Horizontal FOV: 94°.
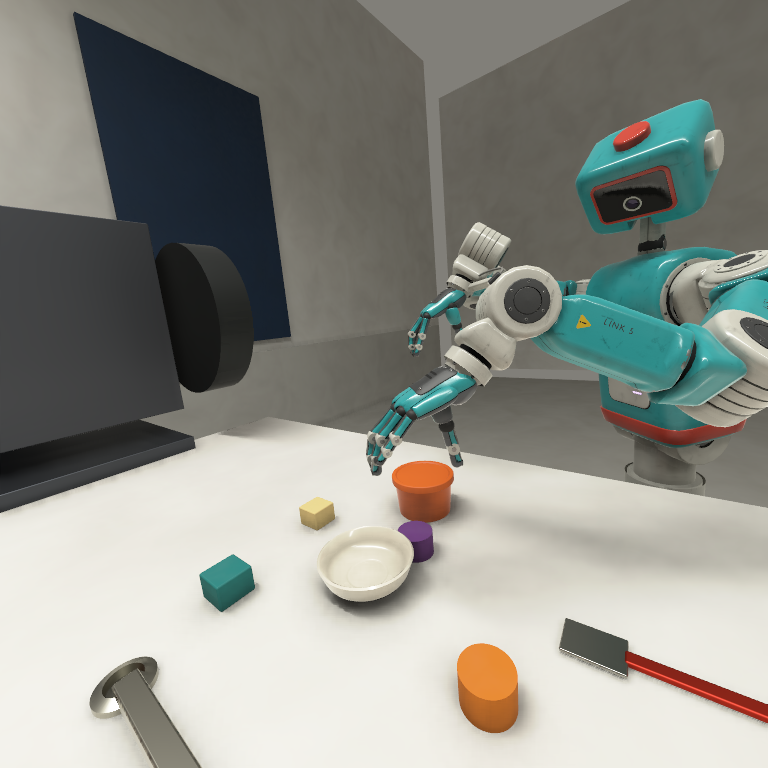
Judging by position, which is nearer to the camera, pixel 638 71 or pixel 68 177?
pixel 68 177

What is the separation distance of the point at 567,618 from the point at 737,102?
6136 millimetres

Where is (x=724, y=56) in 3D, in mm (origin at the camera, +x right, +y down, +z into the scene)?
(3723, -3581, 3909)

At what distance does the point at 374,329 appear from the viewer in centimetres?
445.5

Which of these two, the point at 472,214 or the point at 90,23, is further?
the point at 472,214

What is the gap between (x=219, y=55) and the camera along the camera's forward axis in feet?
9.26

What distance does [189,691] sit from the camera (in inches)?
10.83

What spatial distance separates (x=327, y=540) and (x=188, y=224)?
2973mm

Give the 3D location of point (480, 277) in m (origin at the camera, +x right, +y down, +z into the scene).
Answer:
(0.140, -0.155, 0.519)

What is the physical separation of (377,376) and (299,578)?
407.6 cm

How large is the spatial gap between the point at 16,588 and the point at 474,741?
1.687 feet

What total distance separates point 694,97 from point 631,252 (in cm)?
169.7

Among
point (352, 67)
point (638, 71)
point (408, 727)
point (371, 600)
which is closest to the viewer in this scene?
point (408, 727)

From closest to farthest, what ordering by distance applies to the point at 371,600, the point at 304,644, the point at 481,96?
1. the point at 304,644
2. the point at 371,600
3. the point at 481,96

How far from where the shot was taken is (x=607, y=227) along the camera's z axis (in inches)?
22.74

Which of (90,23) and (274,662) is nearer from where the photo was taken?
(274,662)

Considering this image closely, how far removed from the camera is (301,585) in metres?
0.38

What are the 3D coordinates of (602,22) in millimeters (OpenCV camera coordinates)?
(2731, -4518, 4468)

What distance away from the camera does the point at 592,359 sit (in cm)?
28.9

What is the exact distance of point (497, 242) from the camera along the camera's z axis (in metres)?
0.51

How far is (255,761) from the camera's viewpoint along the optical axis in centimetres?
22.7

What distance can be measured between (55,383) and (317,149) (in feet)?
12.29

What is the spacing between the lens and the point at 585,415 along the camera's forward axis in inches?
130.50
